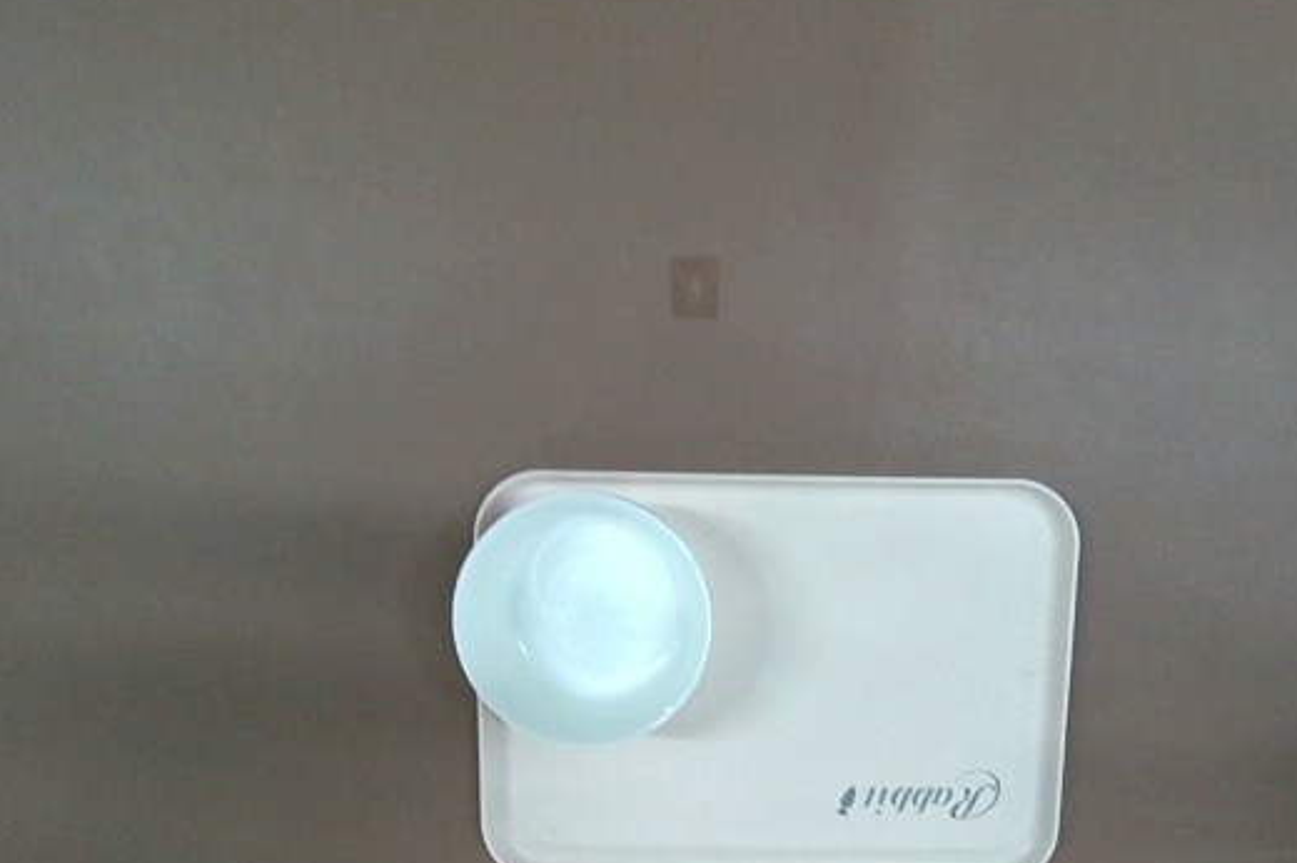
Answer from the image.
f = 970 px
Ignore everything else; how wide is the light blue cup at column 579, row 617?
118 mm.
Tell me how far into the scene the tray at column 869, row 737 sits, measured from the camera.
510 mm.
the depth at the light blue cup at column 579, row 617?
483 mm.
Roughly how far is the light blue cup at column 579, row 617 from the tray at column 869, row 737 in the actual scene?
164 mm.
